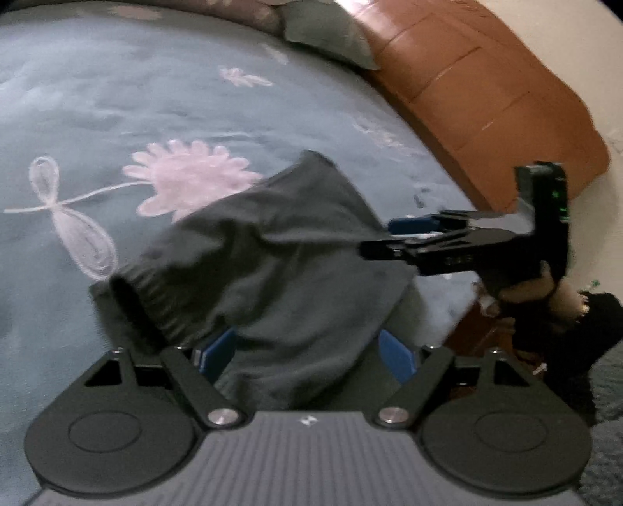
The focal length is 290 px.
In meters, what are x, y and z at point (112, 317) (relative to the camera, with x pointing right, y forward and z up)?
(-0.118, 0.145, -0.032)

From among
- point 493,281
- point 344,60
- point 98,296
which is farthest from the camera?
point 344,60

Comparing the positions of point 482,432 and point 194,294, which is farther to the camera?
point 194,294

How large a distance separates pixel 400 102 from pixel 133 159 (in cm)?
99.7

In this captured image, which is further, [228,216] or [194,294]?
[228,216]

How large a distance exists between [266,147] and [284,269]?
0.649ft

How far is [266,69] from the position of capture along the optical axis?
508 millimetres

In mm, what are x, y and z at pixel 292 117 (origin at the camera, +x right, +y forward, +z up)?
(-25, 438, 242)

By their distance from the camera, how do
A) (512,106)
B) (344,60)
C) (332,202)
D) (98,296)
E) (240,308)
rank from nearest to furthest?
(98,296) < (240,308) < (332,202) < (512,106) < (344,60)

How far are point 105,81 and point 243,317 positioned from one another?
0.346 metres

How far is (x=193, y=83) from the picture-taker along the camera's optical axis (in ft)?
1.129

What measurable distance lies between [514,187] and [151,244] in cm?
100.6

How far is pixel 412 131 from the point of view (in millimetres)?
902

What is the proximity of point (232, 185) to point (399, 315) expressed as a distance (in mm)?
228

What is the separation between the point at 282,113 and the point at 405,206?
0.268m

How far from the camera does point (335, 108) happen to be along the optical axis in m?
0.582

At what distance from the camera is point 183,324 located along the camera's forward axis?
0.492ft

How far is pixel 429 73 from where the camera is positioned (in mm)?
839

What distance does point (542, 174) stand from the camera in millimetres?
155

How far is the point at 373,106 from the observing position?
2.624ft

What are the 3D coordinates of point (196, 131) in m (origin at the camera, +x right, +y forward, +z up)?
(-0.129, 0.293, 0.153)

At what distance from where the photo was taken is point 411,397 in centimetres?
6.7

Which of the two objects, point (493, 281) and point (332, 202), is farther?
point (332, 202)
